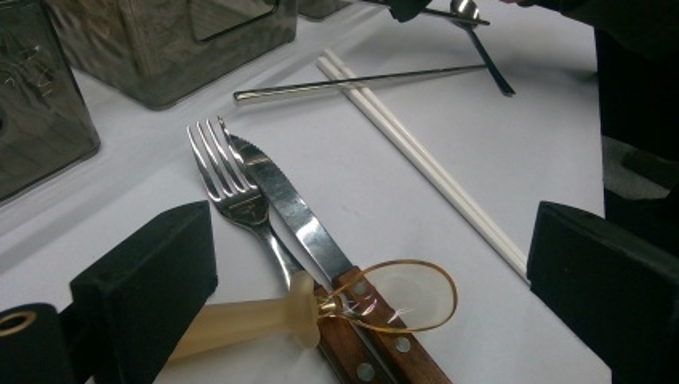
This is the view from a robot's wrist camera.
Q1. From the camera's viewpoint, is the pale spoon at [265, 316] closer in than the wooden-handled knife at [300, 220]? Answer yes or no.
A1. Yes.

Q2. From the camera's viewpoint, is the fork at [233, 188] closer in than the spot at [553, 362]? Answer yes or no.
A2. No.

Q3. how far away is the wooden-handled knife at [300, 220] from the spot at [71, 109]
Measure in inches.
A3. 5 inches.

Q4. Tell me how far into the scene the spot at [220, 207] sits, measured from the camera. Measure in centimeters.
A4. 17 centimeters.

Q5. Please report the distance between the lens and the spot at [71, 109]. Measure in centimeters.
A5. 16 centimeters.

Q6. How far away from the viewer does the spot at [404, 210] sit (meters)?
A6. 0.19 meters.

